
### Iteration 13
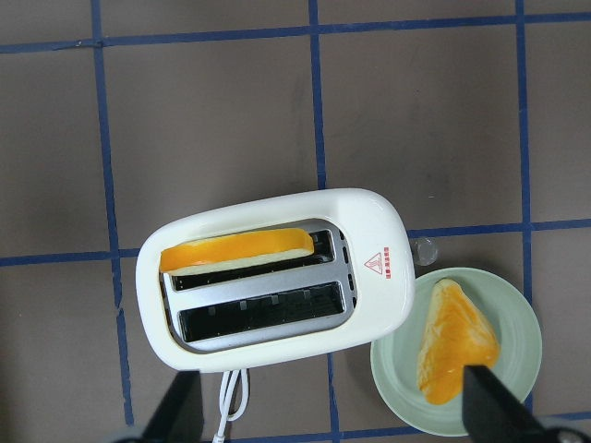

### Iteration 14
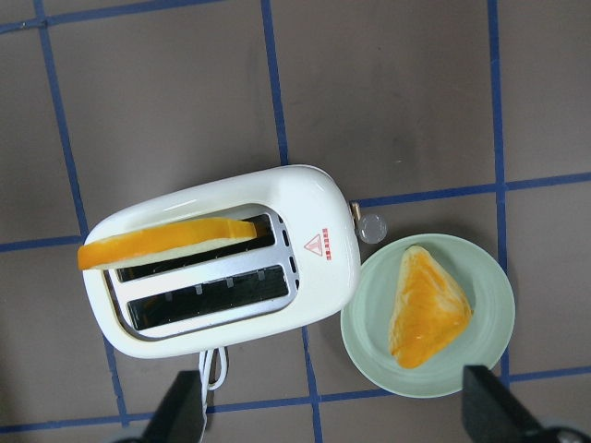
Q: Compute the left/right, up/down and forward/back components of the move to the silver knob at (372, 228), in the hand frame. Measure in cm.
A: right: 7.3 cm, up: 1.2 cm, forward: 34.1 cm
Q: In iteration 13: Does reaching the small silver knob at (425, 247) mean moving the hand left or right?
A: right
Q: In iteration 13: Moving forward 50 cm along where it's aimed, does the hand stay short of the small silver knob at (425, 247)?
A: no
